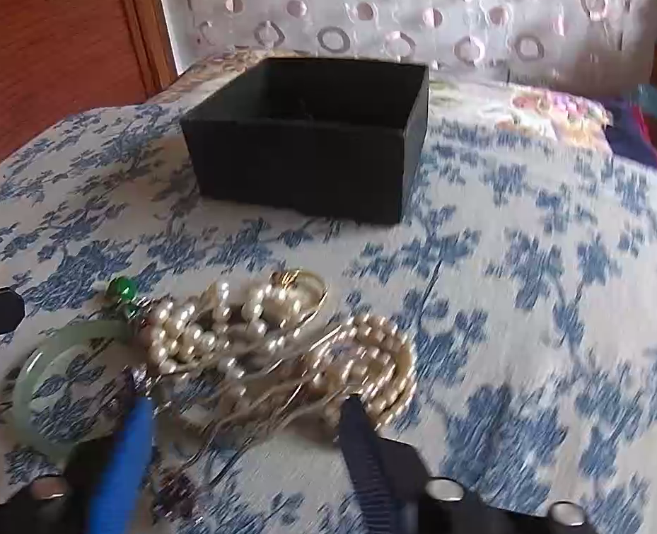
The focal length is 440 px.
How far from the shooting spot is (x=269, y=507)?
0.428 feet

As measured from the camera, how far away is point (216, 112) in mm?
262

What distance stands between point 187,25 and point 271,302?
2.38m

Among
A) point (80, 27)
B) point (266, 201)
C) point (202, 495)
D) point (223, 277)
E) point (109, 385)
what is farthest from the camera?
point (80, 27)

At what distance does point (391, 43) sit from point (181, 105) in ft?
5.93

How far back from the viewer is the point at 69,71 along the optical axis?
942mm

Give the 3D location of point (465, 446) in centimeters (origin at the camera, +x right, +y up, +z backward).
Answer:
(5.3, -6.4, -14.6)

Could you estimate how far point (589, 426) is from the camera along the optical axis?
0.479 ft

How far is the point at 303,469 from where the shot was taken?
141mm

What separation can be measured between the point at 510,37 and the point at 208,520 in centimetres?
215.6

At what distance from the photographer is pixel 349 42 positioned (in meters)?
1.94

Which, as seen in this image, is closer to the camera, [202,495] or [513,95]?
[202,495]

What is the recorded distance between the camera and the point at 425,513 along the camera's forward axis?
0.236ft

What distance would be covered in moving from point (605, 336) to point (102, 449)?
20.9 centimetres

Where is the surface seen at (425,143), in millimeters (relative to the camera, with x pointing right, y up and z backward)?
(75, 93, -315)

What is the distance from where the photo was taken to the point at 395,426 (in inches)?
6.04

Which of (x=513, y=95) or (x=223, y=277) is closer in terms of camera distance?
(x=223, y=277)

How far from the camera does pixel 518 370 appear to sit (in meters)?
0.17

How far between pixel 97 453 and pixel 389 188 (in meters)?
0.18

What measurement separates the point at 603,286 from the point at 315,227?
0.542ft

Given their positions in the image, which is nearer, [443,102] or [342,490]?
[342,490]

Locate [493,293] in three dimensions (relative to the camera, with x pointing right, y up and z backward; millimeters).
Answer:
(80, -12, -201)

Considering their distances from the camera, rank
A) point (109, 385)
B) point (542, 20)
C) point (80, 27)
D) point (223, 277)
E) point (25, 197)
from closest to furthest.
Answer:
point (109, 385), point (223, 277), point (25, 197), point (80, 27), point (542, 20)
